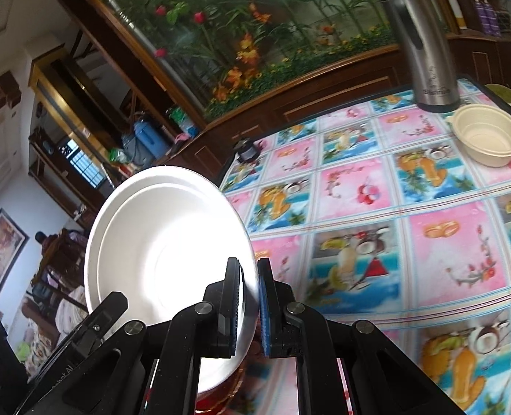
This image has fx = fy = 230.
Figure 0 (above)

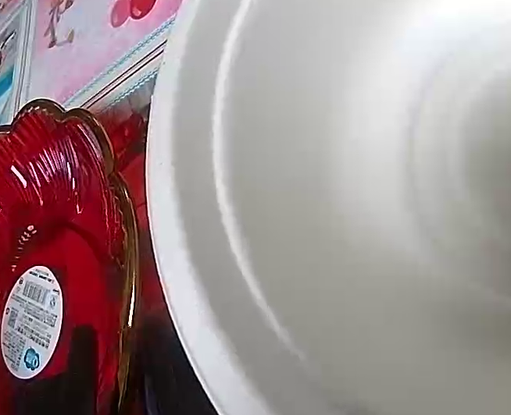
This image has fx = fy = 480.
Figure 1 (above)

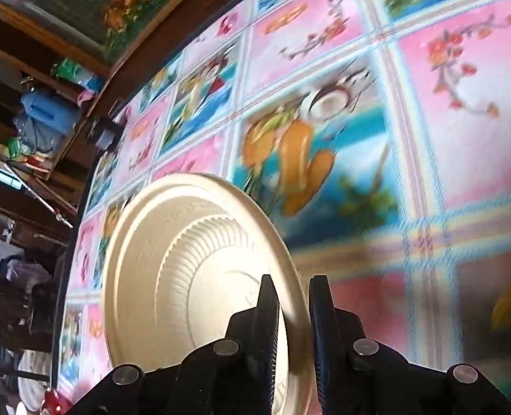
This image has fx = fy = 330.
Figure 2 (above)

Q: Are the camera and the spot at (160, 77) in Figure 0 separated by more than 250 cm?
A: nope
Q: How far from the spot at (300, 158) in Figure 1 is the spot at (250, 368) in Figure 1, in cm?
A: 5.0
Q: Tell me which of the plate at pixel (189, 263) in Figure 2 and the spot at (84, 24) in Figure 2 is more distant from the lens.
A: spot at (84, 24) in Figure 2
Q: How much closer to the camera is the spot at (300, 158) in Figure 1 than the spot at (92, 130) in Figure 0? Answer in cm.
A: 153.7
